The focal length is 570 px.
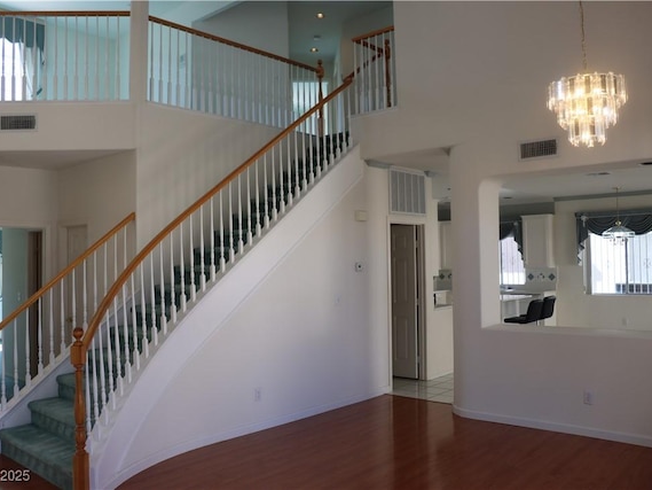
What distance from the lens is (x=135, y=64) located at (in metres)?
5.80

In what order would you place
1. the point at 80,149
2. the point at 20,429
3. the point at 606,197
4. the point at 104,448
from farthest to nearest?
the point at 606,197 > the point at 80,149 > the point at 20,429 > the point at 104,448

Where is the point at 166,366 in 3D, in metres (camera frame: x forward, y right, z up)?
(4.56, -1.27, -0.97)

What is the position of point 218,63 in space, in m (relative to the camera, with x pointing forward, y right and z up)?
(6.77, -1.28, 2.15)

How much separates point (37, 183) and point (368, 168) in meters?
3.93

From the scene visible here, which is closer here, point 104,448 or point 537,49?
point 104,448

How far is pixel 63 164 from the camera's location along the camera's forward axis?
21.7ft

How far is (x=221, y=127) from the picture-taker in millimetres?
6631

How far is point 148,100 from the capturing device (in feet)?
19.5

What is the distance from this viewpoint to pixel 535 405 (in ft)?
17.5

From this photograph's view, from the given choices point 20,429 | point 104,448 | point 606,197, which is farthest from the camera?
point 606,197

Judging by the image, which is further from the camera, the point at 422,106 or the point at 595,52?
the point at 422,106

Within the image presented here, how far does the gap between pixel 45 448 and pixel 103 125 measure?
3145 mm

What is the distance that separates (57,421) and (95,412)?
2.66ft

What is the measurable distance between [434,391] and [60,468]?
4.28m

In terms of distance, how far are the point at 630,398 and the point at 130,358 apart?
13.9ft

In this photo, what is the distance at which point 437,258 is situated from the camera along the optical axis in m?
8.03

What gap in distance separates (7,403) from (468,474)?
394 centimetres

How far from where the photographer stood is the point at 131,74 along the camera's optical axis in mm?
5824

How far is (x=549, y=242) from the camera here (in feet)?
32.6

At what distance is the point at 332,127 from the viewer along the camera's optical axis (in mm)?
7035

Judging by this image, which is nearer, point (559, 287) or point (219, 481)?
point (219, 481)

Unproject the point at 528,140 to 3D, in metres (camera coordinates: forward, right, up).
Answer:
(5.27, 1.89, 0.97)
